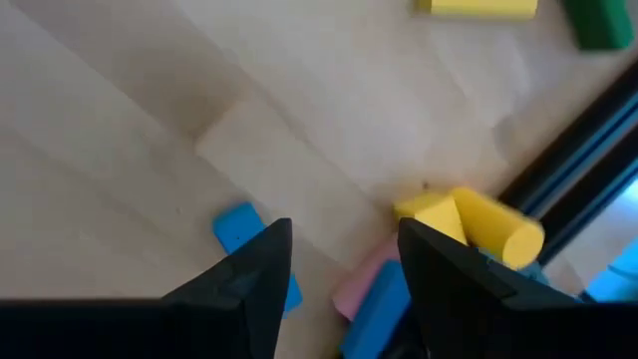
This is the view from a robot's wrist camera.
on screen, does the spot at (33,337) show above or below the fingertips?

Below.

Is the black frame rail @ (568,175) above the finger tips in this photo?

Yes.

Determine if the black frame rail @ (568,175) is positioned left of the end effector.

No.

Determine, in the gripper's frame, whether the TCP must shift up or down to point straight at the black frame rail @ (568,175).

Down.

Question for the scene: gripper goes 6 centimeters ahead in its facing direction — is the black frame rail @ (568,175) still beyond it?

Yes.

